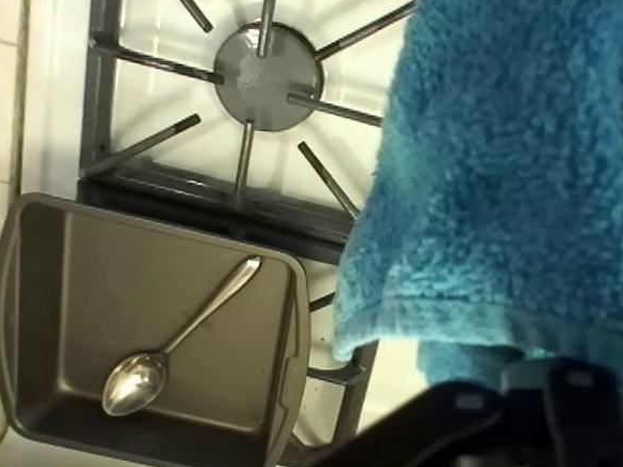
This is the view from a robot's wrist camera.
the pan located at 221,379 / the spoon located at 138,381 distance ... 3 inches.
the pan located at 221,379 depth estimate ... 27 inches.
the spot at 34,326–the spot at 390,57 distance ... 14 inches.
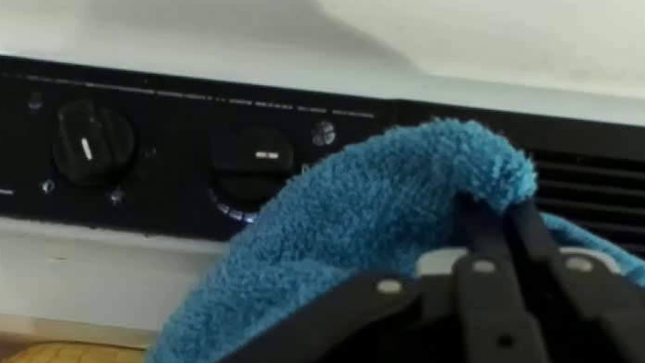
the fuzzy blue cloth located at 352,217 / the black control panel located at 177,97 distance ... 3 inches.
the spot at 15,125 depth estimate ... 9 inches.
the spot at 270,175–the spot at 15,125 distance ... 3 inches.
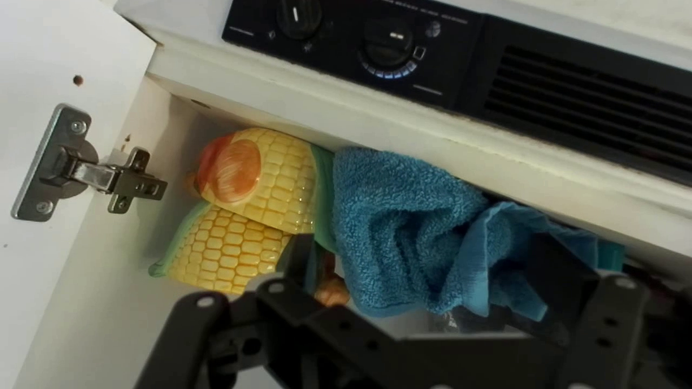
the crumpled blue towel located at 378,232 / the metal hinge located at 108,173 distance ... 7 inches.
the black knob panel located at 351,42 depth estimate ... 8 inches.
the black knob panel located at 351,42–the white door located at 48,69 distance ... 6 inches.
